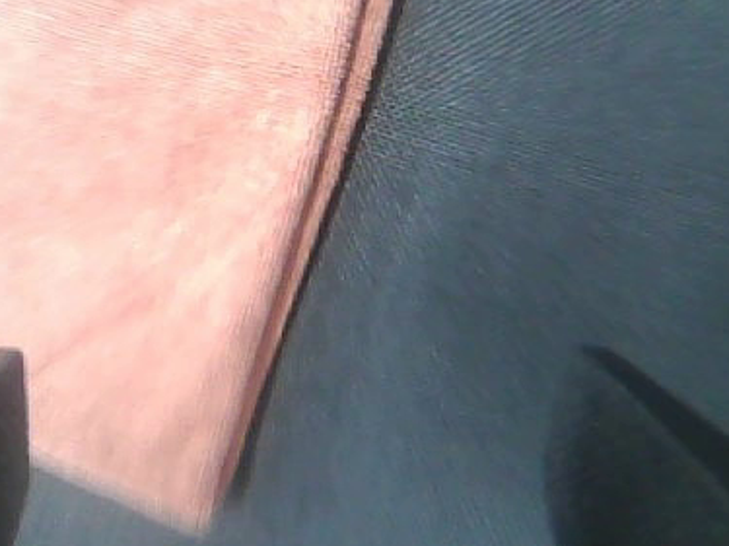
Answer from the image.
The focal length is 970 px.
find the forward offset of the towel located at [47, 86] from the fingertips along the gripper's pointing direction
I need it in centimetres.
14.7 centimetres
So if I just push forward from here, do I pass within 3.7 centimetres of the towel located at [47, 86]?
no
